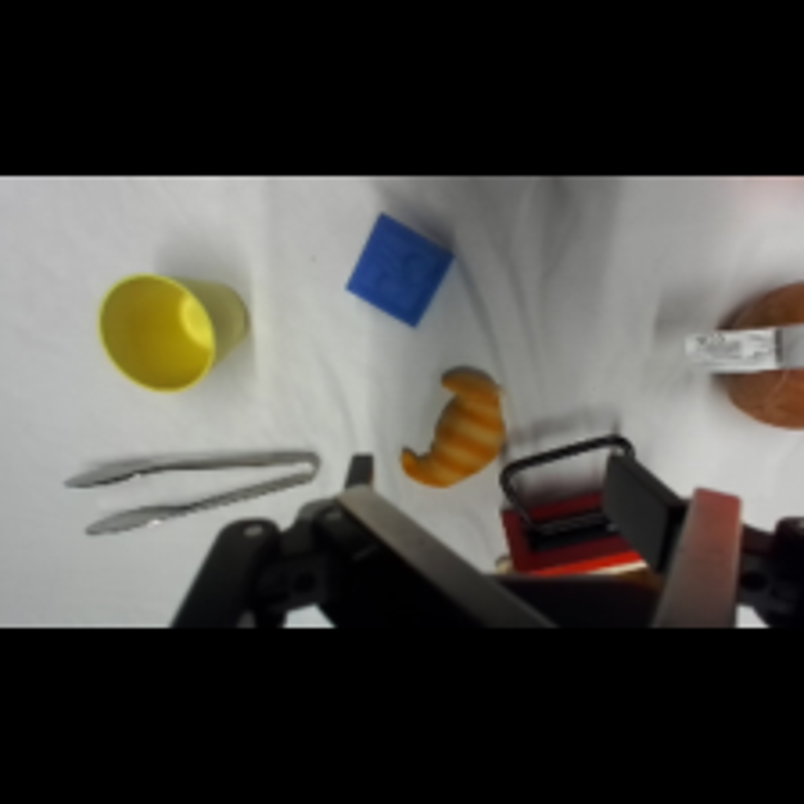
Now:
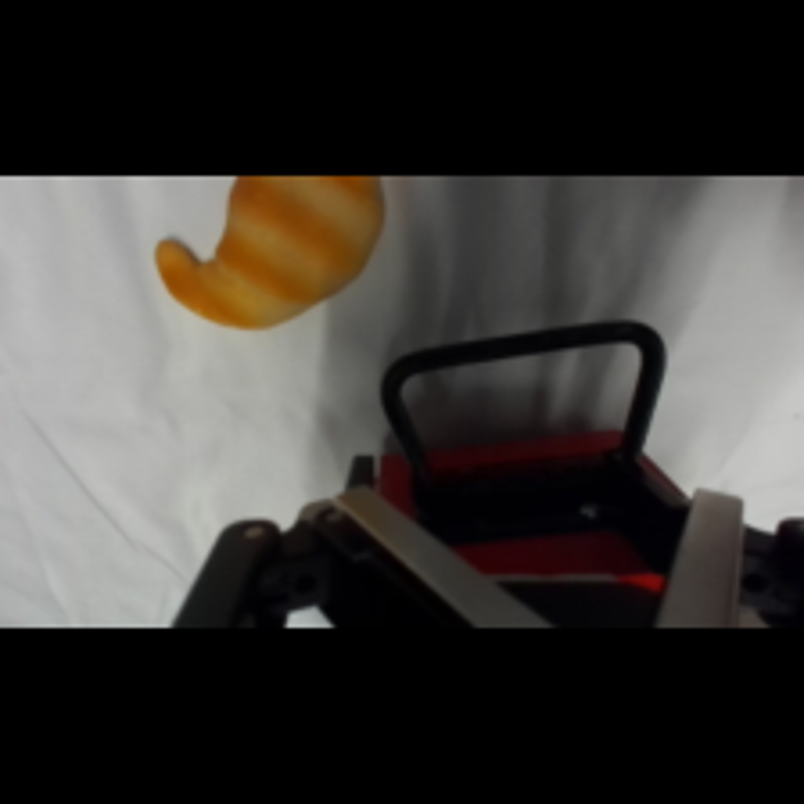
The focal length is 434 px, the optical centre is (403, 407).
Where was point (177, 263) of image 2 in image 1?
[408, 461]
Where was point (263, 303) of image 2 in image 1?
[452, 478]
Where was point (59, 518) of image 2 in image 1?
hidden
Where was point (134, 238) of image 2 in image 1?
[387, 451]
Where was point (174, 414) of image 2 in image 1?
hidden
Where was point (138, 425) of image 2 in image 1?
hidden
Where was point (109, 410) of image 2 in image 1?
hidden
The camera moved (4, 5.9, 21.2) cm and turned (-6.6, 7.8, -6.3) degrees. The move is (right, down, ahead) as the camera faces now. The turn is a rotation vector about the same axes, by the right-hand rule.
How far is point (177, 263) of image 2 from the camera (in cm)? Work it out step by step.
In image 1: (408, 461)
Lens distortion: small
Corrected for the turn = (408, 461) rotated by (6.6, -7.8, 6.3) degrees = (346, 408)
Shift in x = 346 − 177 = 169 px
Pixels from centre = 346 − 403 = -57 px
Depth = (focal length × move right − pixels from centre × move ahead) / shift = (434 × 4 − (-57) × 21.2) / 169 = (1736 − (-1208.4)) / 169 = 2944.4 / 169 = 17.4 cm
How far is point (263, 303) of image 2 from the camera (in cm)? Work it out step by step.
In image 1: (452, 478)
Lens distortion: small
Corrected for the turn = (452, 478) rotated by (6.6, -7.8, 6.3) degrees = (387, 429)
Shift in y = 429 − 303 = 126 px
Pixels from centre = 429 − 407 = 22 px
Depth = (focal length × move down − pixels from centre × move ahead) / shift = (434 × 5.9 − 22 × 21.2) / 126 = (2560.6 − 466.4) / 126 = 2094.2 / 126 = 16.6 cm
